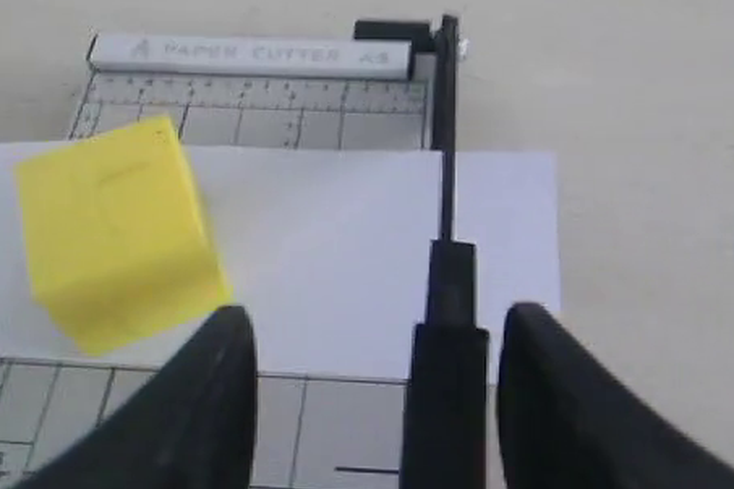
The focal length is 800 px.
Input: How far ahead of the fingertips is the paper located at (326, 233), measured along the gripper's pointing direction? No need to be exact.
Output: 214 millimetres
Input: Side offset from my fingertips to the grey cutter board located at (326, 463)? No need to be exact.
Output: left by 19 millimetres
Input: Say how far the tool tip is from the yellow cube. No need to be exact.
Output: 187 millimetres
Input: Is the paper located at (326, 233) further left than the gripper is?
Output: yep
Input: Moving forward 200 millimetres along where it's aimed, does the hand stay short of the grey cutter board?
Output: nope
Input: Up or down from the gripper's aim in the wrist cam: how far to the grey cutter board? No need to be exact.
Output: down by 141 millimetres
